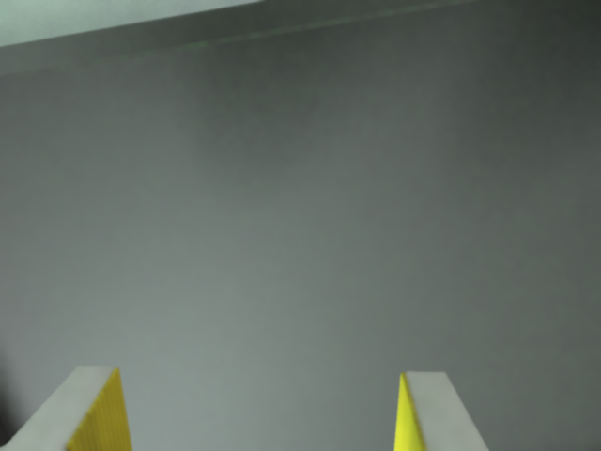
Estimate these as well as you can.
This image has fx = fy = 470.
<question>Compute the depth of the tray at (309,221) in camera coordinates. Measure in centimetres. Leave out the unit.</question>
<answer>14.6</answer>
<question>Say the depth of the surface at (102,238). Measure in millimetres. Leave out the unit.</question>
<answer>151</answer>
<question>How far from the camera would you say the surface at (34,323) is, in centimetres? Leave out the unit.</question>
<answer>16.3</answer>
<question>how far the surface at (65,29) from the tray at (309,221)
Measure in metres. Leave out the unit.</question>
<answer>0.089</answer>
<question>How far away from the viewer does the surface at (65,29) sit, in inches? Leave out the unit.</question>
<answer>5.2</answer>
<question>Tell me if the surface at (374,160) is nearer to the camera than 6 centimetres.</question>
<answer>No</answer>
